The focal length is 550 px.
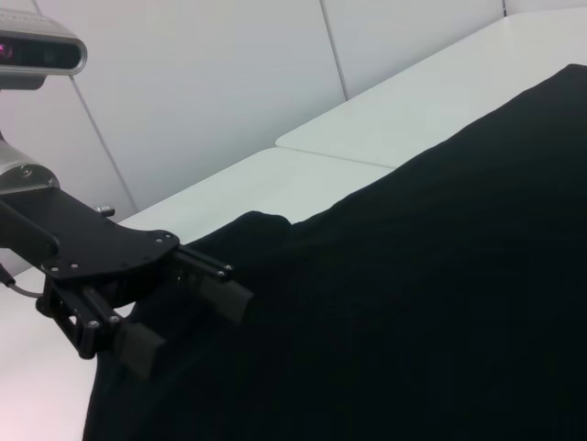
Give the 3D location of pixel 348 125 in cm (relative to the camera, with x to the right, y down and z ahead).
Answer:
(7.2, -14.4, 82.9)

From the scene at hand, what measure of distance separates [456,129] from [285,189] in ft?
0.712

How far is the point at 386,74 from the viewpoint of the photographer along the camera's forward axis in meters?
1.010

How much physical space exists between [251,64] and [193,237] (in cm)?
35.5

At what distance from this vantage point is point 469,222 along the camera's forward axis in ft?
1.519

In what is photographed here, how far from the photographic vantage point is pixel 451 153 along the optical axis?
591mm

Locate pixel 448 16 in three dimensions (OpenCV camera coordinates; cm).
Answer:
(28.2, -38.6, 105.7)

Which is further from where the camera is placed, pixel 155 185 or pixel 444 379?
pixel 155 185

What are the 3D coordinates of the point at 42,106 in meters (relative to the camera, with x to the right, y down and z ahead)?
(-0.332, -0.150, 0.724)

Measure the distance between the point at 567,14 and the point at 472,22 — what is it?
17.5 centimetres

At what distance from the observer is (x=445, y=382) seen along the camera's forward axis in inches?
12.60

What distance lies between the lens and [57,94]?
0.732 metres

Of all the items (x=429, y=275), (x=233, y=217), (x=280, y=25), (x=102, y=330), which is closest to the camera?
(x=102, y=330)

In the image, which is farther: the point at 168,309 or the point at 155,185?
the point at 155,185

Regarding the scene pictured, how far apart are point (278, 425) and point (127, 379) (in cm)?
13.8

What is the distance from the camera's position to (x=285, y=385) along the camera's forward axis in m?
0.357

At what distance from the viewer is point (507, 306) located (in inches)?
14.14

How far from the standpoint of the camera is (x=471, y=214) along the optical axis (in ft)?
1.553

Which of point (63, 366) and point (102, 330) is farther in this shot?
point (63, 366)

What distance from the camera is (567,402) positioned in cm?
28.5

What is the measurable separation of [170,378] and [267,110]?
584 mm

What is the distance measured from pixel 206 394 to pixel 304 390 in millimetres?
69

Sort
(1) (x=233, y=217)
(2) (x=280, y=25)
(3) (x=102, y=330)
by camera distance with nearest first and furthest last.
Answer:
(3) (x=102, y=330)
(1) (x=233, y=217)
(2) (x=280, y=25)
